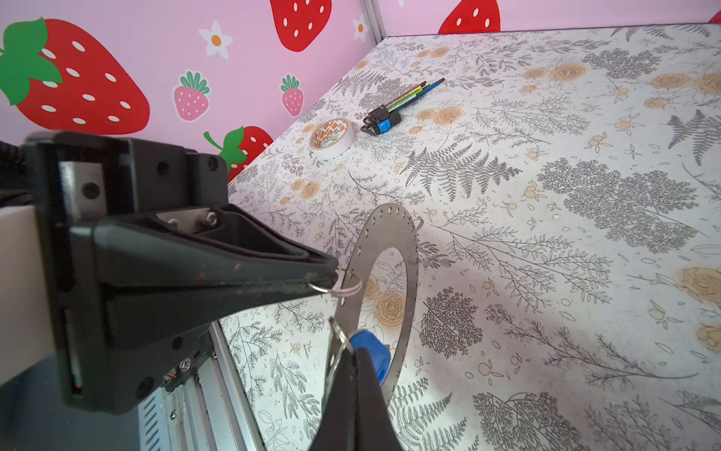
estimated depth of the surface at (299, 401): 26.5 cm
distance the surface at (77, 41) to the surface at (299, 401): 63.8 cm
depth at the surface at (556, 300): 22.6 cm
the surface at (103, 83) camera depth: 46.2 cm
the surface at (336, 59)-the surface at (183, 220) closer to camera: The surface at (183, 220)
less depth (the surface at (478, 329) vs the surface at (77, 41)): The surface at (478, 329)
